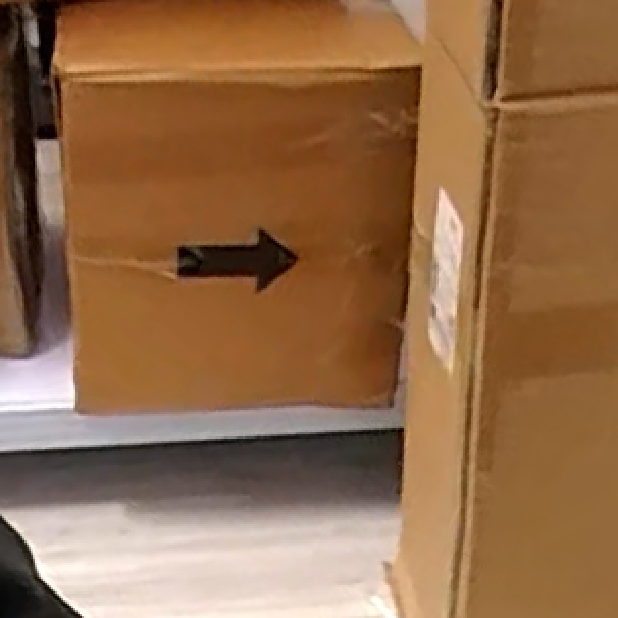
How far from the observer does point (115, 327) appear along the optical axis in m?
1.109

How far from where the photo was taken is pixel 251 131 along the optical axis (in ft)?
3.288

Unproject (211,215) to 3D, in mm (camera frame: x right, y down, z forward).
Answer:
(-84, -81, 1016)

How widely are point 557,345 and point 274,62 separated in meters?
0.346

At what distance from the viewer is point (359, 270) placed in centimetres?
108.1

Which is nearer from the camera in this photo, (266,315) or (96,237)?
(96,237)

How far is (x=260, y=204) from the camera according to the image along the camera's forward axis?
1027 mm

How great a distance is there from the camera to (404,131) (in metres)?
1.022

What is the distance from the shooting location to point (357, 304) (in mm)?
1096

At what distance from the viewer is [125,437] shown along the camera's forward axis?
3.722 feet

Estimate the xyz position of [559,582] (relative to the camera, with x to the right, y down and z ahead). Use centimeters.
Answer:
(19.3, 21.0, 91.4)

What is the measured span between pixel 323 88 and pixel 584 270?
0.312m

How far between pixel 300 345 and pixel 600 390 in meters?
0.352

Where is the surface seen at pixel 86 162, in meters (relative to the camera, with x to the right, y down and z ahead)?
(-0.184, -0.122, 0.975)

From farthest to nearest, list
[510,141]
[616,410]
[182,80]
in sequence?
1. [182,80]
2. [616,410]
3. [510,141]

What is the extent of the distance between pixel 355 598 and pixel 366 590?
0.016m

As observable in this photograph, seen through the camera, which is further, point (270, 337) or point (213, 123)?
point (270, 337)

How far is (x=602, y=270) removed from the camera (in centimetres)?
78.6

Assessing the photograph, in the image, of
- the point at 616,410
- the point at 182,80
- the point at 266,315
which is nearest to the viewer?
the point at 616,410

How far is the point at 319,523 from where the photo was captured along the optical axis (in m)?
1.222

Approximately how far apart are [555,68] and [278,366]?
0.461 m

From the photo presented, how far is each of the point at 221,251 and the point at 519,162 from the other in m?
0.357
